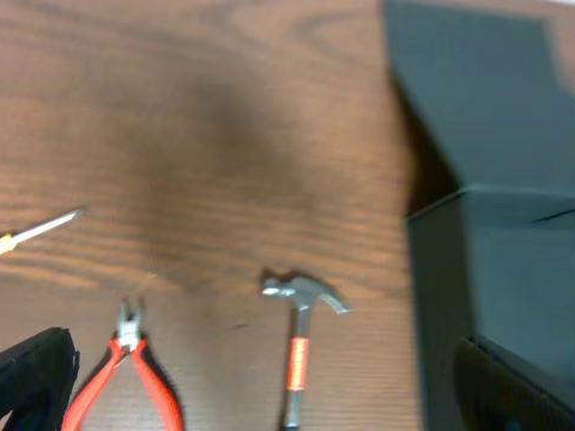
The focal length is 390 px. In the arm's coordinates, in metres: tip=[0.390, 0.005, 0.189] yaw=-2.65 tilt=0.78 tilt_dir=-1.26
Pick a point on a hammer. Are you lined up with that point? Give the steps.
Hammer: pixel (302, 289)
Going straight down, the gripper lands at: (215, 342)
Gap right in the image: about 0.064 m
Gap up in the image: about 0.039 m
Image right, in the arm's axes = (cos(yaw), sin(yaw)) = (cos(-2.65), sin(-2.65)) = (-0.882, -0.472)
Image up, in the arm's axes = (-sin(yaw), cos(yaw)) = (0.472, -0.882)
Move = gap right * image right + gap up * image up = 0.064 * (-0.882, -0.472) + 0.039 * (0.472, -0.882) = (-0.038, -0.065) m
Target = tip + move = (0.390, 0.005) + (-0.038, -0.065) = (0.352, -0.060) m
Distance to move = sqrt((-0.038)^2 + (-0.065)^2) = 0.075 m
Lined up (within 0.02 m)? 0.075 >= 0.02, so no
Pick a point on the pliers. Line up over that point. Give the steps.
Pliers: pixel (128, 343)
Going straight down, the gripper lands at: (215, 342)
Gap right in the image: about -0.059 m
Gap up in the image: about -0.001 m
Image right, in the arm's axes = (cos(yaw), sin(yaw)) = (cos(-2.65), sin(-2.65)) = (-0.882, -0.472)
Image up, in the arm's axes = (-sin(yaw), cos(yaw)) = (0.472, -0.882)
Move = gap right * image right + gap up * image up = -0.059 * (-0.882, -0.472) + (-0.001) * (0.472, -0.882) = (0.052, 0.029) m
Target = tip + move = (0.390, 0.005) + (0.052, 0.029) = (0.442, 0.034) m
Distance to move = sqrt(0.052^2 + 0.029^2) = 0.060 m
Already lined up (within 0.02 m)? 0.060 >= 0.02, so no
